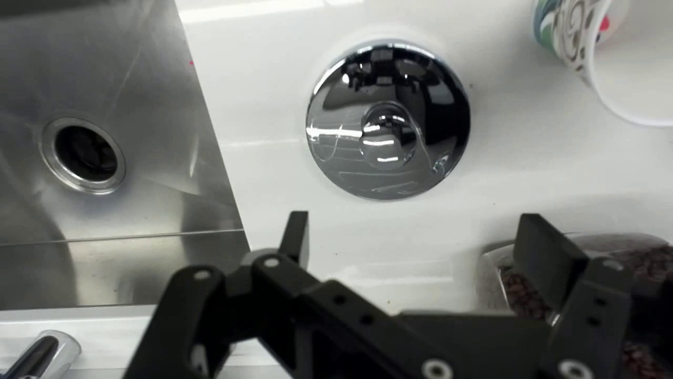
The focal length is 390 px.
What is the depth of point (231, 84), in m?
0.306
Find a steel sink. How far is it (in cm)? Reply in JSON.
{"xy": [132, 221], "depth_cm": 60.5}
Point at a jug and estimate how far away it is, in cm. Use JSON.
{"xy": [644, 261], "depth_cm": 27.1}
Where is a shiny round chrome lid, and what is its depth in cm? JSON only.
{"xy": [389, 179], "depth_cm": 31.5}
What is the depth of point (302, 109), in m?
0.313
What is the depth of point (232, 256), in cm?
59.9
